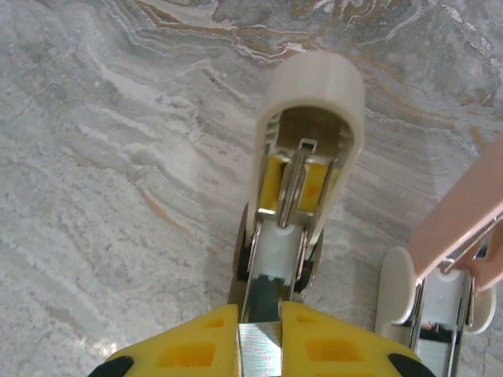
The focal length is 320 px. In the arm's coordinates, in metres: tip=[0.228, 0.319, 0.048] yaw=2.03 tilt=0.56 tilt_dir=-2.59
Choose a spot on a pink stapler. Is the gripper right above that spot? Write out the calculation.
Pink stapler: pixel (436, 288)
Going straight down, the gripper lands at: (262, 311)
Gap right in the picture ≈ 0.056 m
Gap up in the picture ≈ 0.007 m
Picture right, in the arm's axes = (cos(yaw), sin(yaw)) = (cos(2.03), sin(2.03)) = (-0.443, 0.896)
Picture up, in the arm's axes = (-sin(yaw), cos(yaw)) = (-0.896, -0.443)
Move = gap right · picture right + gap up · picture up = 0.056 · (-0.443, 0.896) + 0.007 · (-0.896, -0.443) = (-0.031, 0.047) m
Goal = tip + move = (0.228, 0.319) + (-0.031, 0.047) = (0.197, 0.366) m
Length of the move = √((-0.031)² + 0.047²) = 0.056 m
Lined up (within 0.02 m)? 0.056 ≥ 0.02, so no
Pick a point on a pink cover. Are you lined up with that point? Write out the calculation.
Pink cover: pixel (488, 188)
Going straight down, the gripper lands at: (262, 311)
Gap right in the picture ≈ 0.053 m
Gap up in the picture ≈ 0.034 m
Picture right, in the arm's axes = (cos(yaw), sin(yaw)) = (cos(2.03), sin(2.03)) = (-0.443, 0.896)
Picture up, in the arm's axes = (-sin(yaw), cos(yaw)) = (-0.896, -0.443)
Move = gap right · picture right + gap up · picture up = 0.053 · (-0.443, 0.896) + 0.034 · (-0.896, -0.443) = (-0.054, 0.032) m
Goal = tip + move = (0.228, 0.319) + (-0.054, 0.032) = (0.174, 0.351) m
Length of the move = √((-0.054)² + 0.032²) = 0.063 m
Lined up (within 0.02 m)? 0.063 ≥ 0.02, so no
